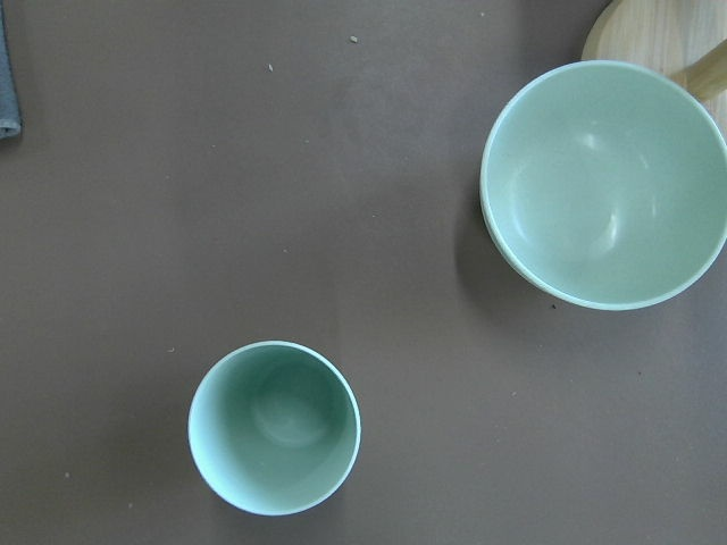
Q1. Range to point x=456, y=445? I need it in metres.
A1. around 0.316 metres

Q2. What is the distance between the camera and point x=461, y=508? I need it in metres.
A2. around 0.312 metres

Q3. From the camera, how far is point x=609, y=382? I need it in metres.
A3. around 0.321 metres

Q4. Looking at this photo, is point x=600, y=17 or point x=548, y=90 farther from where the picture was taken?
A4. point x=600, y=17

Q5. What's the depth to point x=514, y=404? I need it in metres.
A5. around 0.319 metres

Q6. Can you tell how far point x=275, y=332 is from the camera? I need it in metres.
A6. around 0.322 metres

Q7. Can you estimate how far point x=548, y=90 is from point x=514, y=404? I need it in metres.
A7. around 0.183 metres

